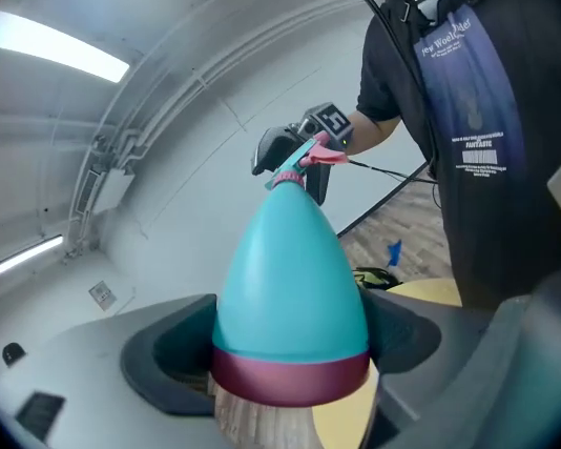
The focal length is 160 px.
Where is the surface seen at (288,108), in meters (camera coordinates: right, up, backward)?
(0.102, 1.653, -1.926)

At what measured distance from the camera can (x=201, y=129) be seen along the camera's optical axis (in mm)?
2053

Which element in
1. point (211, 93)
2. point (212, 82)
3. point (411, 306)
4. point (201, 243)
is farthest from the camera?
point (201, 243)

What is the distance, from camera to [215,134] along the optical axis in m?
2.07

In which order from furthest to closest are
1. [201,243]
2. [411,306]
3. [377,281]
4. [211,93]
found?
1. [201,243]
2. [211,93]
3. [377,281]
4. [411,306]

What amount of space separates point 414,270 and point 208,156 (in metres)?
2.93

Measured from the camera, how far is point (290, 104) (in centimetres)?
190.4

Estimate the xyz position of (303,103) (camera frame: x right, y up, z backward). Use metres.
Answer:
(0.315, 1.734, -1.890)

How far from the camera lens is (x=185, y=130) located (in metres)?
2.06

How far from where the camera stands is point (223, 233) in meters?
2.55

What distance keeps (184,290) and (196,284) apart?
0.43m

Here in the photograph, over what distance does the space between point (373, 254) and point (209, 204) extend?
7.985 feet

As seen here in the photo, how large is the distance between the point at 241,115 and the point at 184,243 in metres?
2.36

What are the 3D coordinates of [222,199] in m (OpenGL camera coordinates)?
(-0.912, 0.386, -2.373)

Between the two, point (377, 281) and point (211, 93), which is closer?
point (377, 281)

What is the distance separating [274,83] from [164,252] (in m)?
3.55

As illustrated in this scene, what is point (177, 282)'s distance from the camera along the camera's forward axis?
2.94m

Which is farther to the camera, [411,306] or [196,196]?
[196,196]

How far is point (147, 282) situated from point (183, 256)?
5.082 feet

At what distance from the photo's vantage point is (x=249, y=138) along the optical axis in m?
2.08

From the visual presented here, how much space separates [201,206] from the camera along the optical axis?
242.2cm

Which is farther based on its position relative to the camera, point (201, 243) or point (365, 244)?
point (201, 243)

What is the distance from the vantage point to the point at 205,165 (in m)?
2.22
